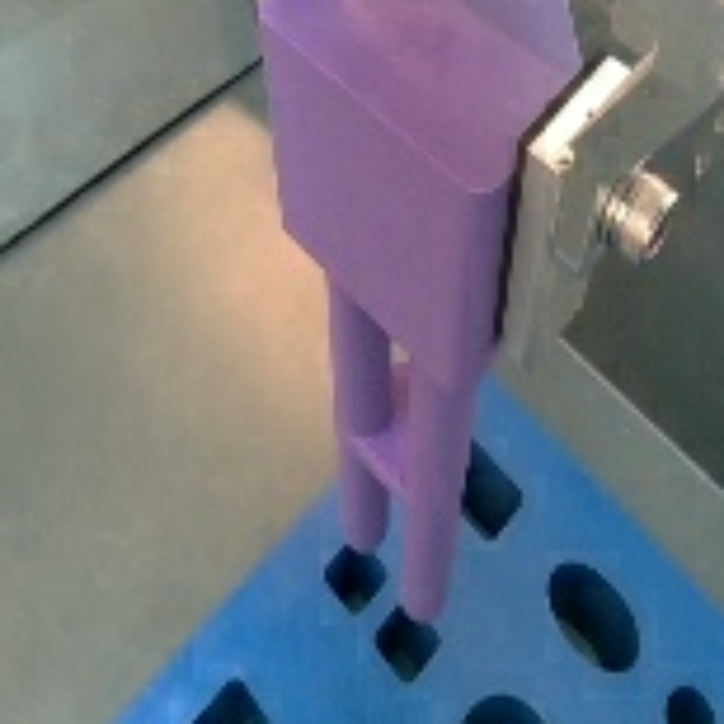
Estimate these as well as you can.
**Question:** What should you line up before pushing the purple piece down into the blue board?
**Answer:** Both prongs with their holes

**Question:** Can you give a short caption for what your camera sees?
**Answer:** Purple two-pronged piece above a blue board with holes

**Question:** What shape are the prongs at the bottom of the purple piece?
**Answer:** Long, rounded rods

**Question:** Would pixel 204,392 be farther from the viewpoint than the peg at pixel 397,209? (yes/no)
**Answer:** Yes.

